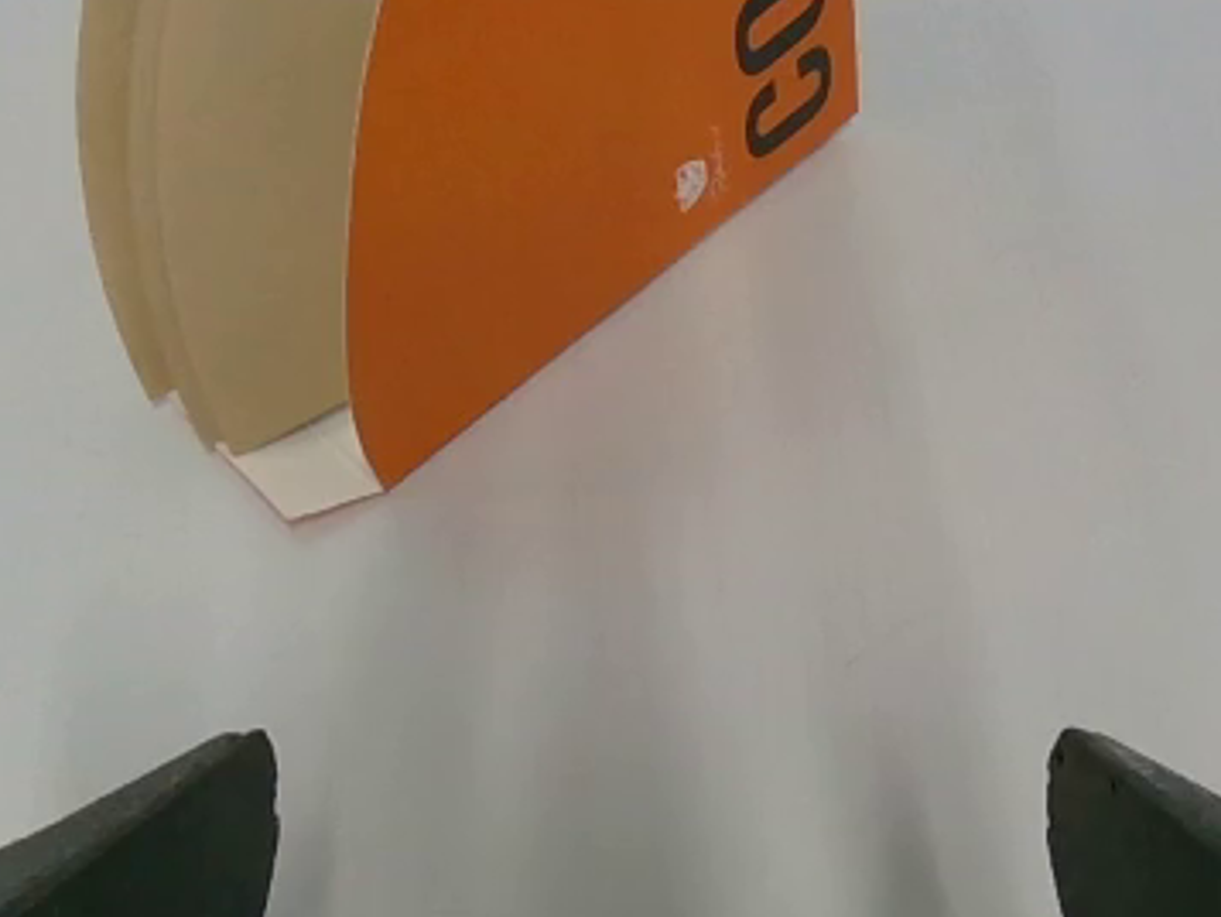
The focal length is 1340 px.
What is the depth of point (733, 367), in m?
0.252
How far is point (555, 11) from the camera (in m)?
0.201
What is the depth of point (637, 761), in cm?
21.7
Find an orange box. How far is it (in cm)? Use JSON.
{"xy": [439, 56], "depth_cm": 19.0}
